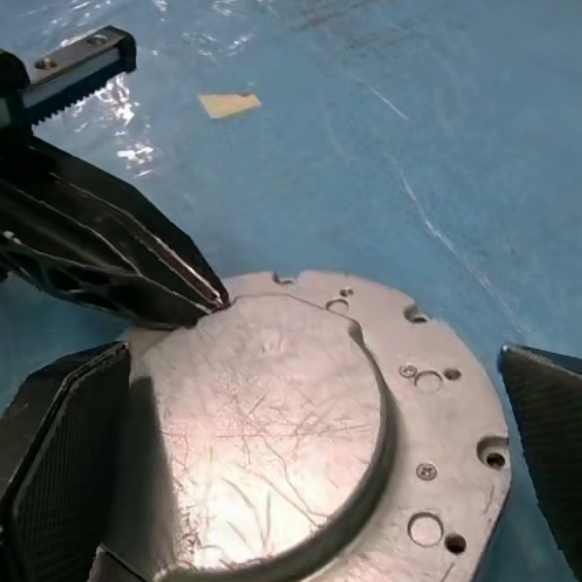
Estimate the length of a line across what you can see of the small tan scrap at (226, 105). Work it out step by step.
Actual size ~ 2.9 cm
Opposite edges: (202, 106), (260, 104)
Size in pixels = sqrt((260 - 202)**2 + (106 - 104)**2) = 58 px
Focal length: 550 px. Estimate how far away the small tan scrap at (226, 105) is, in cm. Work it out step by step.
Depth = focal length * actual size / size in pixels = 550 * 2.9 / 58 = 27.5 cm
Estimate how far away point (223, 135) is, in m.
0.244
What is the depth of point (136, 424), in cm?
10.1
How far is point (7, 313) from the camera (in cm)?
18.9
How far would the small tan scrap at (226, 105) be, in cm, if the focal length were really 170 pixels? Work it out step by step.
Depth = focal length * actual size / size in pixels = 170 * 2.9 / 58 = 8.5 cm
